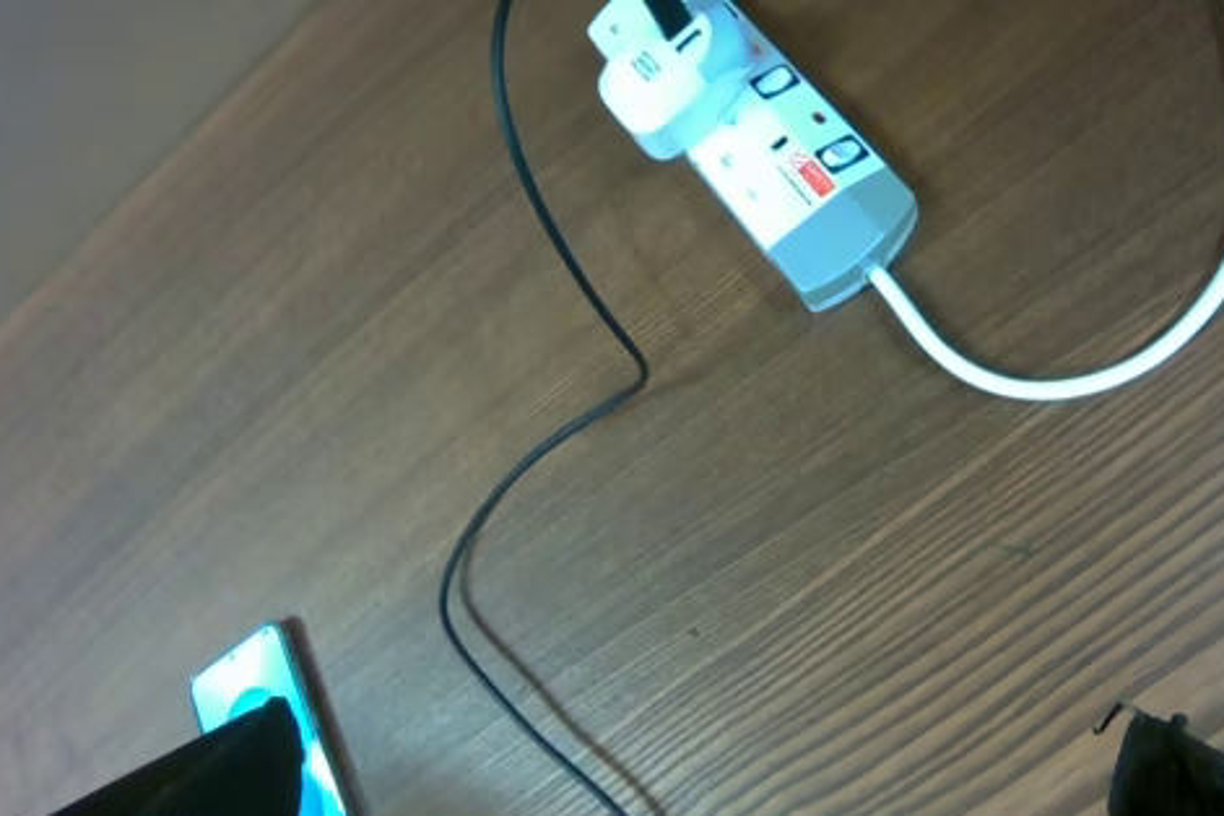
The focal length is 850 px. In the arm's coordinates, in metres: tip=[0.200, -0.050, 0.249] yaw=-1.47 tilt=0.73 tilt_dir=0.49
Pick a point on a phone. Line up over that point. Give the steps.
Phone: pixel (253, 676)
Going straight down, the gripper lands at: (921, 681)
Gap right in the image ≈ -0.342 m
Gap up in the image ≈ -0.005 m
Image right, in the arm's axes = (cos(yaw), sin(yaw)) = (cos(-1.47), sin(-1.47)) = (0.101, -0.995)
Image up, in the arm's axes = (-sin(yaw), cos(yaw)) = (0.995, 0.101)
Move = gap right * image right + gap up * image up = -0.342 * (0.101, -0.995) + (-0.005) * (0.995, 0.101) = (-0.040, 0.340) m
New position = tip + move = (0.200, -0.050) + (-0.040, 0.340) = (0.160, 0.290) m
Distance to move = sqrt((-0.040)^2 + 0.340^2) = 0.342 m
Lined up to begin with (within 0.02 m)? 0.342 >= 0.02, so no
